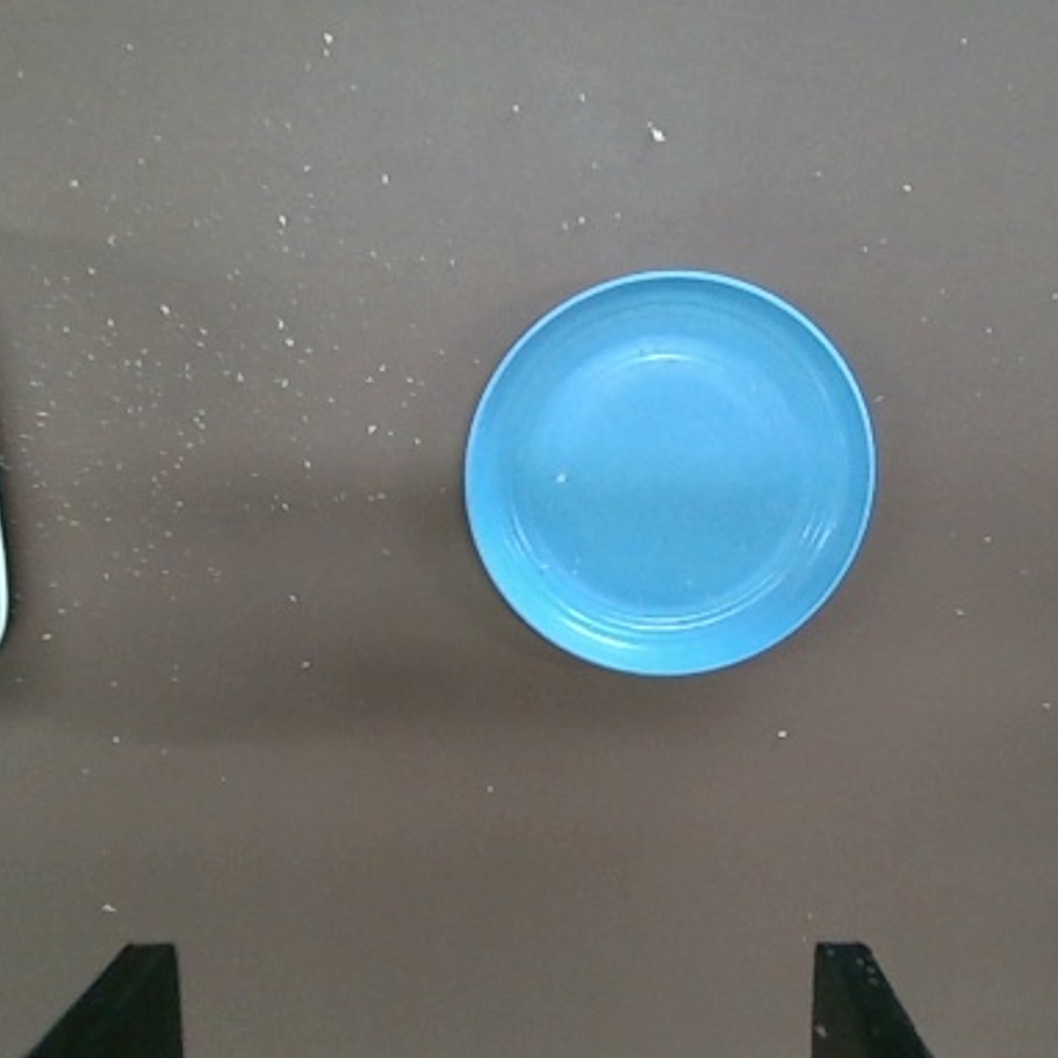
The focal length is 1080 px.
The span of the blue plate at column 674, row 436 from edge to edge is 0.197m.
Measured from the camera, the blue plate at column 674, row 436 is 0.528m away.
